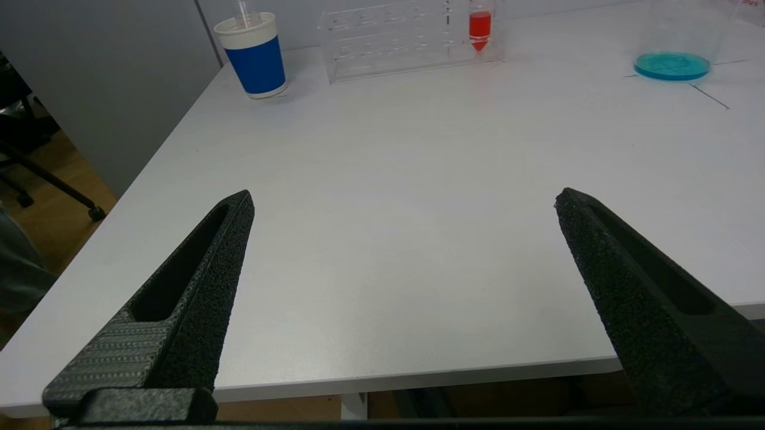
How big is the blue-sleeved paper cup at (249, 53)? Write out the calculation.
True size ≈ 8.9 cm
Edge pixels: (245, 29), (259, 98)
Size in the image = √((259 - 245)² + (98 - 29)²) = 70 px
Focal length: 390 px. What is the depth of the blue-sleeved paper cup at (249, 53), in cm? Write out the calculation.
Distance = focal length × true size / size in the image = 390 × 8.9 / 70 = 49.6 cm
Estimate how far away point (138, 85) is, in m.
0.798
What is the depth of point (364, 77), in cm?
54.2
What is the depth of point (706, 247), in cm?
25.2
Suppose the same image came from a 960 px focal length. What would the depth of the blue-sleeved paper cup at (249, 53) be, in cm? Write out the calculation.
Distance = focal length × true size / size in the image = 960 × 8.9 / 70 = 122.1 cm
